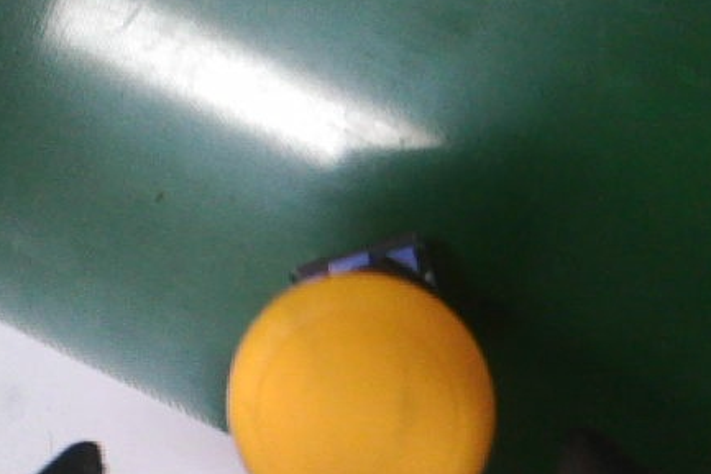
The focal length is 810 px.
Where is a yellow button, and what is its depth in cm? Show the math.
Pixel: (360, 391)
Endpoints: (229, 406), (493, 406)
Apparent size = 493 - 229 = 264 px
Physical size ≈ 4.2 cm
Depth = focal length * physical size / apparent size = 810 * 4.2 / 264 = 12.9 cm
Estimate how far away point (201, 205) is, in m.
0.188
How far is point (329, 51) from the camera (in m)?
0.180
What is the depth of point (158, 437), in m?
0.273
